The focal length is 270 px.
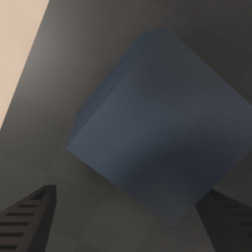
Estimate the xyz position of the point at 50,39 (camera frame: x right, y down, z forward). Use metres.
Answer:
(-0.037, -0.042, 0.129)

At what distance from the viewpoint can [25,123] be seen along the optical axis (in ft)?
0.461

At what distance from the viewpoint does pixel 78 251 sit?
0.168 metres

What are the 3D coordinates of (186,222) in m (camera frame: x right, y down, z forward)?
(0.037, 0.059, 0.168)

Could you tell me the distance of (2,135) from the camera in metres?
0.141

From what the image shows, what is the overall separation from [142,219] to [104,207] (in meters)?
0.025

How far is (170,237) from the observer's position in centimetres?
17.1

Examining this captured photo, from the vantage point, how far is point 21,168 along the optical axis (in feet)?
0.485

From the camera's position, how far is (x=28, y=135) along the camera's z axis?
143mm

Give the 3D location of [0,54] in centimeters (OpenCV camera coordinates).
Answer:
(-6.3, -3.6, 13.1)

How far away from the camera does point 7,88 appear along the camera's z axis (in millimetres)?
136

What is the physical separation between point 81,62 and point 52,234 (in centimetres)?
10.6

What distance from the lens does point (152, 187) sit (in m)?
0.100

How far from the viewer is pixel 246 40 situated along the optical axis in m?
0.139
